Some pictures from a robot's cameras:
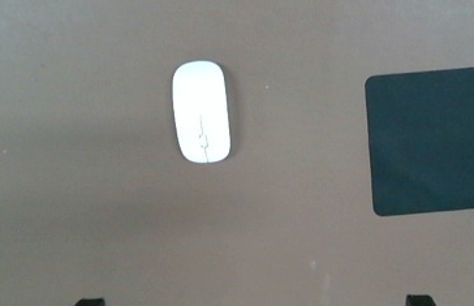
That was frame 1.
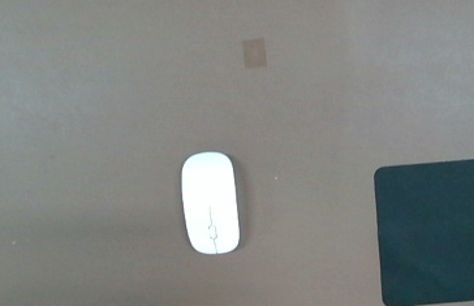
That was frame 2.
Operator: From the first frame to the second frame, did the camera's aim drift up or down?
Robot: Up.
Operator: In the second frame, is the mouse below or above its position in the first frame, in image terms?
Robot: Below.
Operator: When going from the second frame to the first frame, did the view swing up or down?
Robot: Down.
